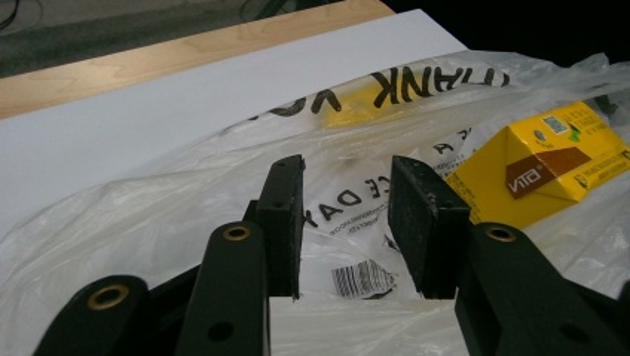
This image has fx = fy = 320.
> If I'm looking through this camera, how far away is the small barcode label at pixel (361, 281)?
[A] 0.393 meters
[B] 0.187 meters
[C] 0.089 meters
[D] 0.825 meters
B
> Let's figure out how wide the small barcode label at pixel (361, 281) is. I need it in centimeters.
2.0 centimeters.
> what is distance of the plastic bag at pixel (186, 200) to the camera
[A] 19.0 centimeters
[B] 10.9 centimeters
A
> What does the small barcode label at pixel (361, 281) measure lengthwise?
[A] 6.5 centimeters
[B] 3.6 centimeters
B
